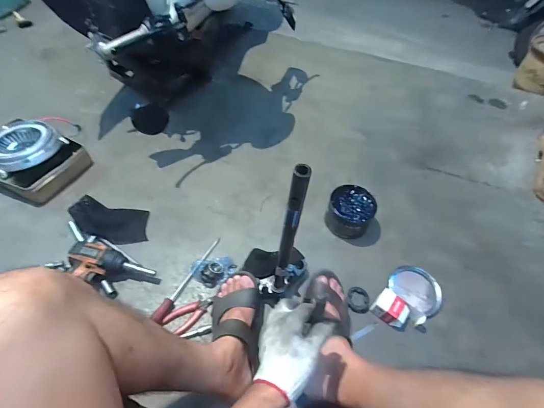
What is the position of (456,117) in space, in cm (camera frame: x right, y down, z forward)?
(77.0, -36.4, 127.6)

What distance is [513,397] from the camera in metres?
0.27

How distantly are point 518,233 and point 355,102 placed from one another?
0.79 metres

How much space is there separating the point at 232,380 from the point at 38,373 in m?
0.36

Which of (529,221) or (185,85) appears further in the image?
(185,85)

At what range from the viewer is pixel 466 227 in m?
0.93

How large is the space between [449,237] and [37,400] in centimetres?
101.3

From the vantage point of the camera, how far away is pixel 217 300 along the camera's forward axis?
68.3 centimetres

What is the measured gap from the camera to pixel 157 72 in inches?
51.20

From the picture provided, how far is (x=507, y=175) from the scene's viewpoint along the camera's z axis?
3.423 feet

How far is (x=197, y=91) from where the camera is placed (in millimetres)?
1311

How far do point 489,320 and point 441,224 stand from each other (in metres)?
0.31

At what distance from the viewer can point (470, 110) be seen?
1.32 metres

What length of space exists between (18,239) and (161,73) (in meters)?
0.84

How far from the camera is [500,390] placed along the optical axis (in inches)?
11.10

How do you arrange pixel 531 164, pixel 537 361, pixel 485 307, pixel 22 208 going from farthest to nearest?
pixel 531 164 → pixel 22 208 → pixel 485 307 → pixel 537 361

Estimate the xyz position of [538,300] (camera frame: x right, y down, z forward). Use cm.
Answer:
(70.0, 25.2, 80.0)

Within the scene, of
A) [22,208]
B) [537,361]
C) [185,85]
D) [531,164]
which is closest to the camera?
[537,361]

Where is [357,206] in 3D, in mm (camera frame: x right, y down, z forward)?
(236, 6, 845)

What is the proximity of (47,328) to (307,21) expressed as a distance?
2.47 metres

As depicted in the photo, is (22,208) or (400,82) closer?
(22,208)

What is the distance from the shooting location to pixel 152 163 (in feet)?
3.31

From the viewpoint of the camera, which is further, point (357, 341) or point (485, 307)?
point (485, 307)
